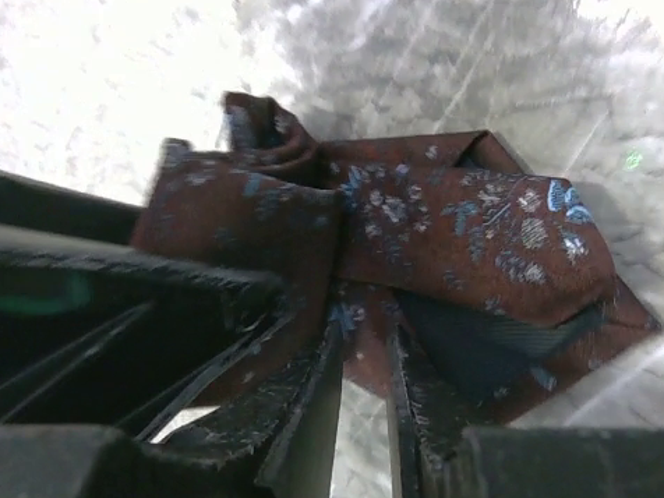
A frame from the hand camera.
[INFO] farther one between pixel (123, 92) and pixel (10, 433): Pixel (123, 92)
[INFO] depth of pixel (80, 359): 11.3 centimetres
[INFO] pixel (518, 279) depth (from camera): 11.3 centimetres
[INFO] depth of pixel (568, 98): 11.4 centimetres
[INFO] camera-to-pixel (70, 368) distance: 11.2 centimetres
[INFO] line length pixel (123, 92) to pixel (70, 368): 18.4 centimetres
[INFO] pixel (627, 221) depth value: 10.9 centimetres
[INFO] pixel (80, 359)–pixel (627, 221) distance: 11.5 centimetres
